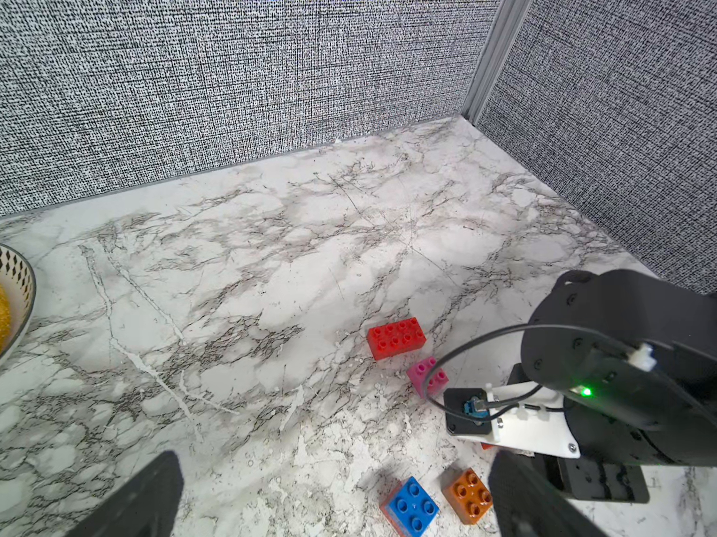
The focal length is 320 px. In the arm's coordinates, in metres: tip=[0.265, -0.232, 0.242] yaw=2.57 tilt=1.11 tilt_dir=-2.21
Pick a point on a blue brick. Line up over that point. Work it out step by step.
Blue brick: pixel (412, 509)
Spot straight below the gripper: (297, 512)
Error right in the picture ≈ 0.093 m
Error up in the picture ≈ 0.001 m
Picture right, in the arm's axes = (cos(yaw), sin(yaw)) = (cos(2.57), sin(2.57)) = (-0.841, 0.541)
Picture up, in the arm's axes = (-sin(yaw), cos(yaw)) = (-0.541, -0.841)
Move = error right × picture right + error up × picture up = 0.093 × (-0.841, 0.541) + 0.001 × (-0.541, -0.841) = (-0.079, 0.049) m
Goal = tip + move = (0.265, -0.232) + (-0.079, 0.049) = (0.186, -0.183) m
Length of the move = √((-0.079)² + 0.049²) = 0.093 m
Lined up already (within 0.02 m)? 0.093 ≥ 0.02, so no
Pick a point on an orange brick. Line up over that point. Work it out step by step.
Orange brick: pixel (468, 497)
Spot straight below the gripper: (297, 512)
Error right in the picture ≈ 0.152 m
Error up in the picture ≈ 0.010 m
Picture right, in the arm's axes = (cos(yaw), sin(yaw)) = (cos(2.57), sin(2.57)) = (-0.841, 0.541)
Picture up, in the arm's axes = (-sin(yaw), cos(yaw)) = (-0.541, -0.841)
Move = error right × picture right + error up × picture up = 0.152 × (-0.841, 0.541) + 0.010 × (-0.541, -0.841) = (-0.133, 0.074) m
Goal = tip + move = (0.265, -0.232) + (-0.133, 0.074) = (0.132, -0.158) m
Length of the move = √((-0.133)² + 0.074²) = 0.152 m
Lined up already (within 0.02 m)? 0.152 ≥ 0.02, so no
